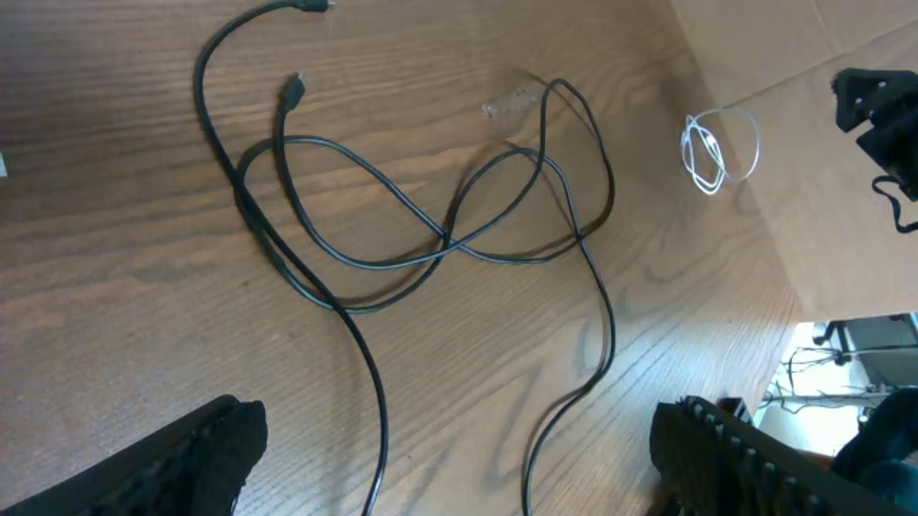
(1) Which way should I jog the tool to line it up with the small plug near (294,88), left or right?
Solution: Left.
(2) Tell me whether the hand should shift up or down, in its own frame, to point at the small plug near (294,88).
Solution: Up.
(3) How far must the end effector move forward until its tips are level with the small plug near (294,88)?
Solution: 26.9 centimeters.
